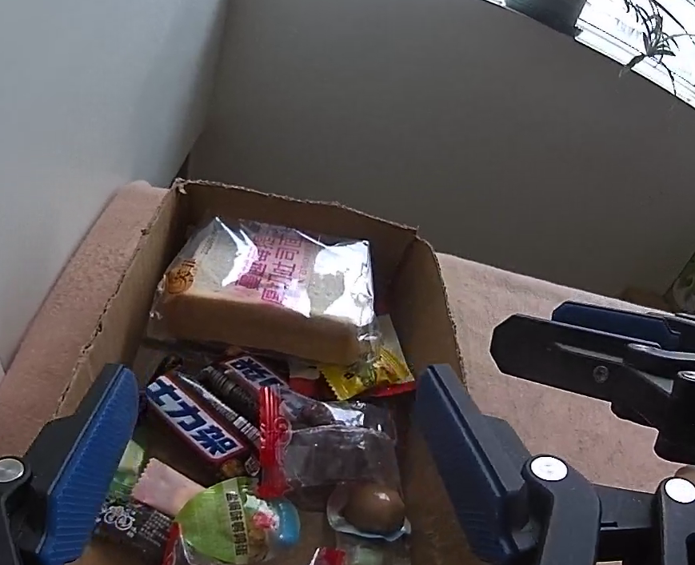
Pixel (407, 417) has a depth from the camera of 272 millimetres.
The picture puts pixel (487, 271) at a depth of 432 millimetres.
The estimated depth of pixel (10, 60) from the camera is 164 millimetres.
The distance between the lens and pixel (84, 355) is 180 millimetres.
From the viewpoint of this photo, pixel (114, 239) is 327 millimetres away.
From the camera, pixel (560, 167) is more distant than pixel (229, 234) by 559 millimetres.
